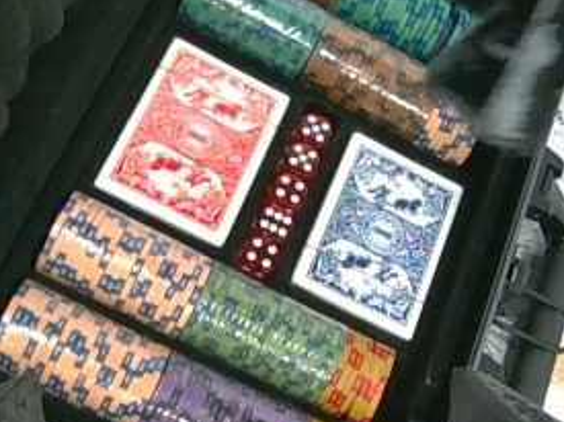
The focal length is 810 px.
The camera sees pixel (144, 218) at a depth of 14.5in.
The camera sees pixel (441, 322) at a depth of 15.0in.
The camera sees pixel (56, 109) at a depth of 13.3in.
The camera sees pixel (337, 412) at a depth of 13.9in.
